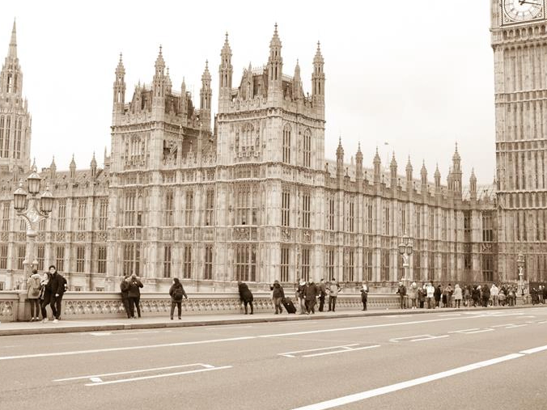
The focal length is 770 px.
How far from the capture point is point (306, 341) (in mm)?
22007

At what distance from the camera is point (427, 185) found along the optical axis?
78413mm

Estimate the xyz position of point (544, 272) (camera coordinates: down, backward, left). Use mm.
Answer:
(6682, -80650, -27361)

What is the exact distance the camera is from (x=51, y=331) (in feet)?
76.4

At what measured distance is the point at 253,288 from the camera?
163ft

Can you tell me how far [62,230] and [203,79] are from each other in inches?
738

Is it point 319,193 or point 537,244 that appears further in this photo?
point 537,244

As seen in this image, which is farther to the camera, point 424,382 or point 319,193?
point 319,193

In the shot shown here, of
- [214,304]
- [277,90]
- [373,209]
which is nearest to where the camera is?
[214,304]

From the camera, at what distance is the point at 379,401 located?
1183cm

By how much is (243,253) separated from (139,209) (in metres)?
10.4

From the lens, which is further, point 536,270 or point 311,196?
point 536,270

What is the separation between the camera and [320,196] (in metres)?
56.1

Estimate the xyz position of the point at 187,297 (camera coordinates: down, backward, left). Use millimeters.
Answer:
(3881, -32961, 3672)

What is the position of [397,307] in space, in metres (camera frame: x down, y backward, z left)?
(6.41, -49.86, -7.76)

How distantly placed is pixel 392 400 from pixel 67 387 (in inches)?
194

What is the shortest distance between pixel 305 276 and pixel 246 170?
878 cm

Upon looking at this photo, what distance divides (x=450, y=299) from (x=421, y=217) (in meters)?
16.2

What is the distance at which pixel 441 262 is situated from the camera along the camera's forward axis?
256 ft

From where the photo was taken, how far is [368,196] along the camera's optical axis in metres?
64.7

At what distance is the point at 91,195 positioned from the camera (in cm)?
6503

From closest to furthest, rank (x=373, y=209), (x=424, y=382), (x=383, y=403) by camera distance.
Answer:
(x=383, y=403)
(x=424, y=382)
(x=373, y=209)

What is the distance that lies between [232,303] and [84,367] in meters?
22.4
